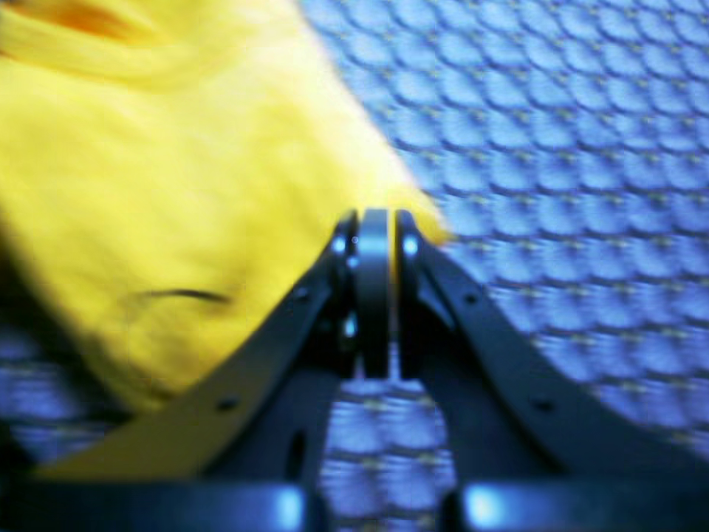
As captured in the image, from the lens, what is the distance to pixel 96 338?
164 millimetres

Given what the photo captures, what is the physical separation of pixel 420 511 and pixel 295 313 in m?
0.15

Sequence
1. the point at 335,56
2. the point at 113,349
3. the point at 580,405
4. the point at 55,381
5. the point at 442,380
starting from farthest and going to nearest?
the point at 335,56 > the point at 55,381 > the point at 113,349 > the point at 442,380 > the point at 580,405

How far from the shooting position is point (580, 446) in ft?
0.16

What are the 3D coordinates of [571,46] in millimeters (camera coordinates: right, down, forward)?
(136, -138, 243)

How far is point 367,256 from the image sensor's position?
94 mm

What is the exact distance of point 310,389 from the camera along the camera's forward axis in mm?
78

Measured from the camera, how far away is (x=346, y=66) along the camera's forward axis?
0.774ft

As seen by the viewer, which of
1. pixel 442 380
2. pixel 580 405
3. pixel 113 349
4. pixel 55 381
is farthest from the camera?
pixel 55 381

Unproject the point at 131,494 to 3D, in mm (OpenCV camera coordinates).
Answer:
(-20, 21, 39)

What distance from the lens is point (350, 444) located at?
19.2 cm

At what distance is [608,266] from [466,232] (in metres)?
0.08

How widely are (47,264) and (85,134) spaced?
53 mm

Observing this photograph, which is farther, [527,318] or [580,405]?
[527,318]

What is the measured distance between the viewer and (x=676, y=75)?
0.24m

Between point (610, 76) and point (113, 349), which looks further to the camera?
point (610, 76)

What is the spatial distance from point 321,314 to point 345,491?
0.461 feet

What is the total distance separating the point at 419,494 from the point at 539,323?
4.13 inches

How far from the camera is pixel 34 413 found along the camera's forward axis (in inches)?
7.61

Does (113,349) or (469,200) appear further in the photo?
(469,200)

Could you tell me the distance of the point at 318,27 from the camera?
0.24 meters

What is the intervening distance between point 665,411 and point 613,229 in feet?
0.33

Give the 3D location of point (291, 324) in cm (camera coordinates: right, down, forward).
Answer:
(-1.2, 1.1, 7.8)
